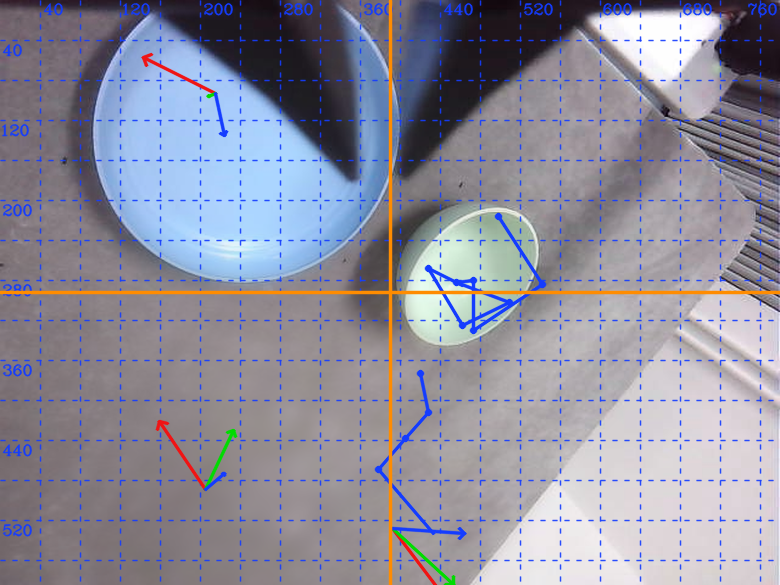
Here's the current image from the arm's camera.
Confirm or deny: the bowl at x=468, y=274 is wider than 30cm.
no
